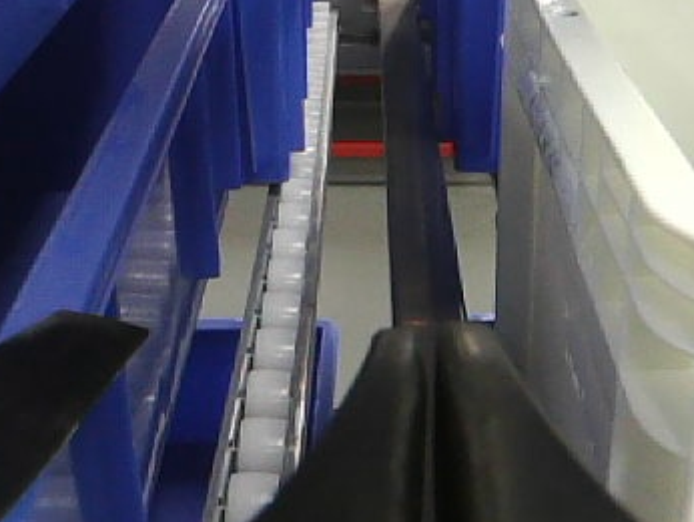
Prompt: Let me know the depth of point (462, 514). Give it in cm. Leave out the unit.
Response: 8.6

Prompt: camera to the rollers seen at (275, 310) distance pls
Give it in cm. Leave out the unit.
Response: 57.4

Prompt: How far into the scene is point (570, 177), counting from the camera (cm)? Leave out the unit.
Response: 27.0

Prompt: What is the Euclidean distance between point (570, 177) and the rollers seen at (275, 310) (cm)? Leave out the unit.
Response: 32.4

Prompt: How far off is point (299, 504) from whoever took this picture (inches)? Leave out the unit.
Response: 3.2

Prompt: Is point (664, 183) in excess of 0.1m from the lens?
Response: Yes.

